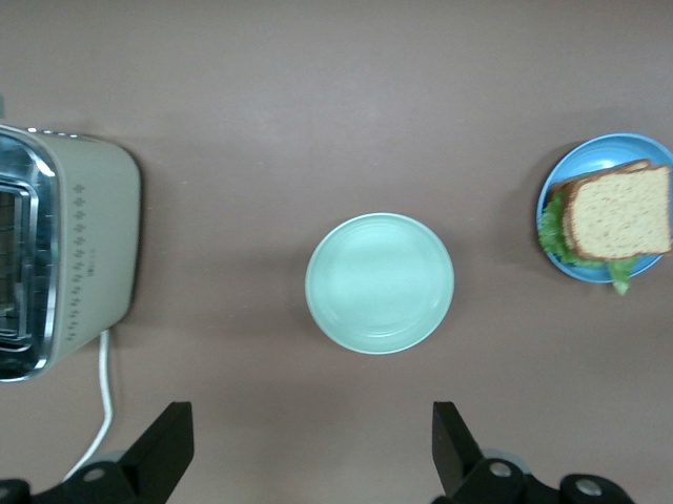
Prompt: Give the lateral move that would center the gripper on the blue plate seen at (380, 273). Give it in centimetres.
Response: Estimate: 6.5 centimetres to the right.

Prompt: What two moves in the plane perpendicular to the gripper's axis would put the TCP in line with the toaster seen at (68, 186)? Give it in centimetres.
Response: The gripper should go 24.7 centimetres to the left and 10.9 centimetres up.

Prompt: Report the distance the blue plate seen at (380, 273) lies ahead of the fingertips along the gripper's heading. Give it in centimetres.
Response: 40.6 centimetres ahead.

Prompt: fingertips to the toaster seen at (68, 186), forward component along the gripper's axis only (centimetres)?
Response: 22.8 centimetres or so.

